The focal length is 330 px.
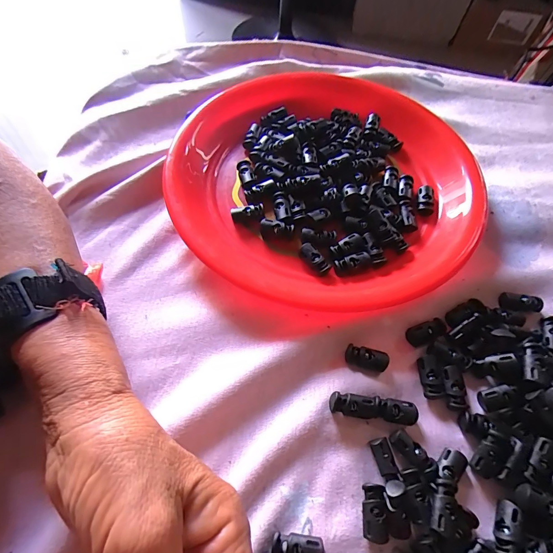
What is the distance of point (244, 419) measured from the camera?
0.21 m

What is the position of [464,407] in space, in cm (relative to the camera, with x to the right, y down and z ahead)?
(11.9, 8.4, 20.9)

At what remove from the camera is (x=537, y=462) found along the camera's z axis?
0.19m

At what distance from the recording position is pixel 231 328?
0.23 m

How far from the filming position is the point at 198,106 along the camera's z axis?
1.028 ft

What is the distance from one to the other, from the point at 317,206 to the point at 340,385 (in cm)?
14.1

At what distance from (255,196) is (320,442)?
19.4 cm

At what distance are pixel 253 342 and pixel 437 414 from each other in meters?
0.13

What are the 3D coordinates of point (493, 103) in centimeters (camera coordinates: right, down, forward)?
(23.6, -18.8, 37.2)

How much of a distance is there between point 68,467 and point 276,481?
11.1cm

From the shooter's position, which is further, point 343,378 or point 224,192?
point 224,192

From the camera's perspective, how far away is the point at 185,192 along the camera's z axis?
26.9cm

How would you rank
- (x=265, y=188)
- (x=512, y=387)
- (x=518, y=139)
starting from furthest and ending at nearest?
1. (x=518, y=139)
2. (x=265, y=188)
3. (x=512, y=387)

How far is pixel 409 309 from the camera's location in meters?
0.24

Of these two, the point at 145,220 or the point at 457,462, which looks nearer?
the point at 457,462

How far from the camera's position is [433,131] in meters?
0.31

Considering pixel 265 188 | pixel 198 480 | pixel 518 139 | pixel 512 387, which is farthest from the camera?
pixel 518 139

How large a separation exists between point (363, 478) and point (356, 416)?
0.03 metres

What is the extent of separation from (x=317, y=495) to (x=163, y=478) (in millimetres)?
99

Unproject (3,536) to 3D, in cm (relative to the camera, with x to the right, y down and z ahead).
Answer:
(-14.5, 13.9, 16.9)

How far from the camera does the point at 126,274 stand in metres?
0.25

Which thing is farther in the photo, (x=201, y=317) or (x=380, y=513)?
(x=201, y=317)

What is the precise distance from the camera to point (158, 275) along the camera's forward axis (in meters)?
0.25
